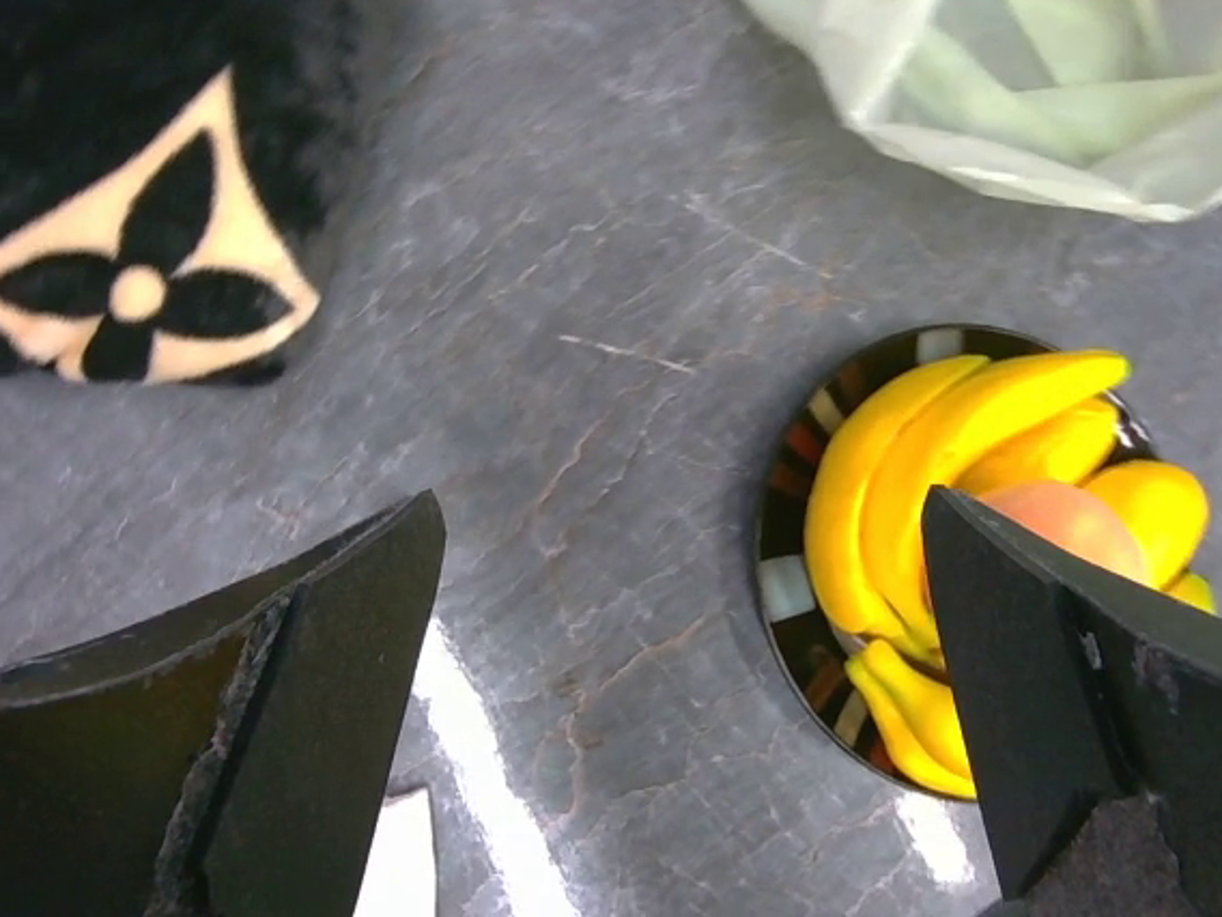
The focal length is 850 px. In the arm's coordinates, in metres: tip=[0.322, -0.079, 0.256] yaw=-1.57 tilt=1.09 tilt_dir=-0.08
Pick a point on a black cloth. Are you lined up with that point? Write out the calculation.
Black cloth: at (140, 123)
Going straight down, the gripper lands at: (605, 556)
Offset right in the image ≈ -0.179 m
Offset up in the image ≈ 0.154 m
Image right, in the arm's axes = (cos(yaw), sin(yaw)) = (cos(-1.57), sin(-1.57)) = (0.001, -1.000)
Image up, in the arm's axes = (-sin(yaw), cos(yaw)) = (1.000, 0.001)
Move = offset right · image right + offset up · image up = -0.179 · (0.001, -1.000) + 0.154 · (1.000, 0.001) = (0.154, 0.179) m
Target = tip + move = (0.322, -0.079) + (0.154, 0.179) = (0.476, 0.100) m
Length of the move = √(0.154² + 0.179²) = 0.236 m
Lined up (within 0.02 m)? 0.236 ≥ 0.02, so no
